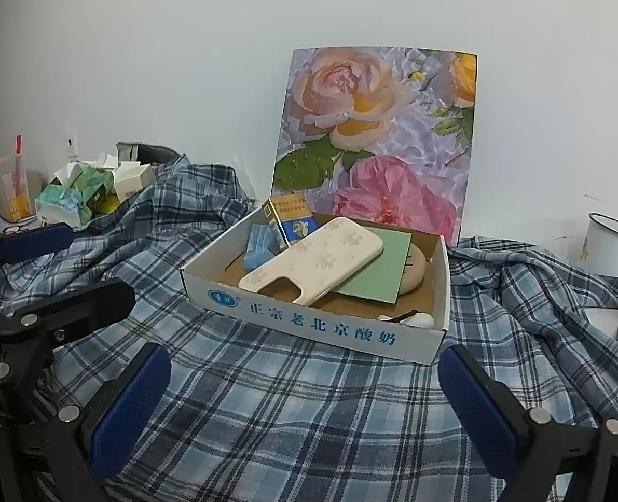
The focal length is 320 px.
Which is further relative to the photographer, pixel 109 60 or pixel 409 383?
pixel 109 60

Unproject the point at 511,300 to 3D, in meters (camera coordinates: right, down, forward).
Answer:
(0.214, 0.052, 0.285)

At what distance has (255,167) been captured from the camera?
24.03 inches

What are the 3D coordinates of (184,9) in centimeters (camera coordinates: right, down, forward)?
(-27.1, -53.7, 51.6)

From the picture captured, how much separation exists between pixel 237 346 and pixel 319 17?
20.83 inches

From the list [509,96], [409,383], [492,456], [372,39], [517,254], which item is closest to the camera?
[492,456]

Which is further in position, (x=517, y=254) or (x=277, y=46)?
(x=277, y=46)

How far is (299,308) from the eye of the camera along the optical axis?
0.249 m

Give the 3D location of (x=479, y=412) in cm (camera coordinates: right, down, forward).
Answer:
(5.0, 4.7, 7.4)

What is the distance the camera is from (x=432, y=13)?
0.380 m

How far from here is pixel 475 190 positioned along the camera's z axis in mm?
472

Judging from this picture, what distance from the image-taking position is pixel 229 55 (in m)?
0.532

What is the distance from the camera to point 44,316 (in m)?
0.083

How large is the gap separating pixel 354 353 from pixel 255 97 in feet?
1.645

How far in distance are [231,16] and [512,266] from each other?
64.3cm

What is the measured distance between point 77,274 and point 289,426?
12.59 inches

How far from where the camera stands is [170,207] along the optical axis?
17.96 inches

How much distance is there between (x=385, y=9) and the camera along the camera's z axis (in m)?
0.403

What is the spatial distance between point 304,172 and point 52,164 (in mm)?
1121

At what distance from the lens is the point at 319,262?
0.316 metres

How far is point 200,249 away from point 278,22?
0.433 m

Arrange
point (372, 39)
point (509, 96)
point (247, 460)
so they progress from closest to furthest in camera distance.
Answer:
1. point (247, 460)
2. point (509, 96)
3. point (372, 39)

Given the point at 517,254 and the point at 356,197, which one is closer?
the point at 517,254
